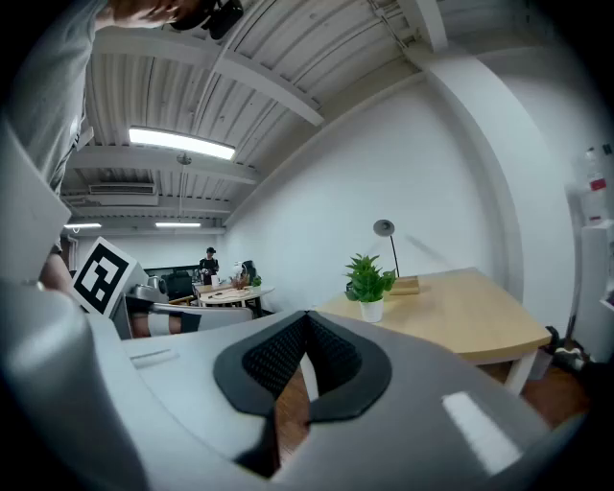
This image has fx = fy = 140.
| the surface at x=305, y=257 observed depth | 188.1 centimeters |
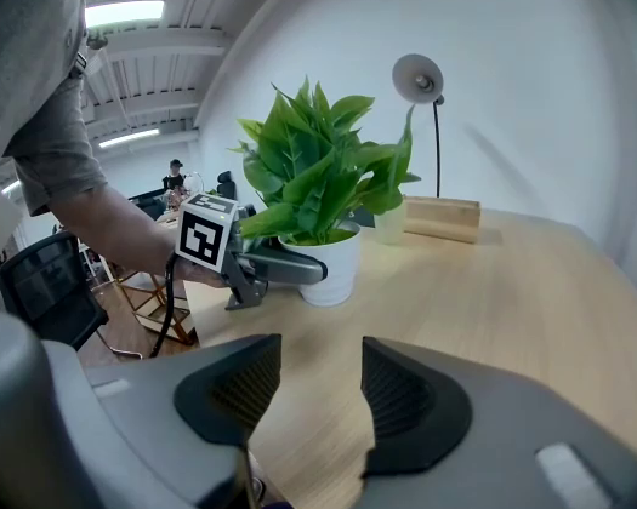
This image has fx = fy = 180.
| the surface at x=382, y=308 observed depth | 22.1 centimeters |
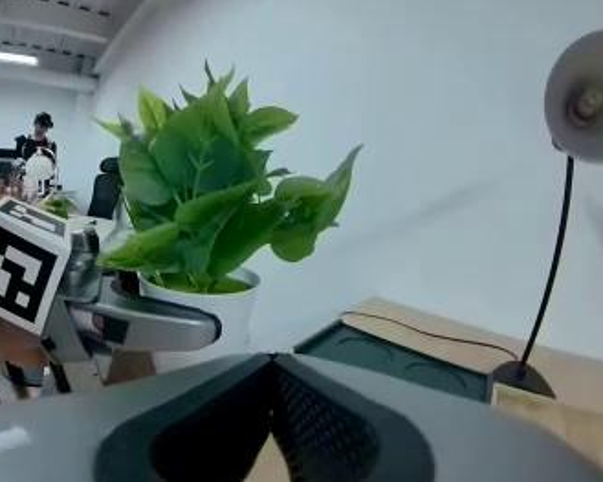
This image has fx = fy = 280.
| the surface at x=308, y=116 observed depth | 85.8 centimeters |
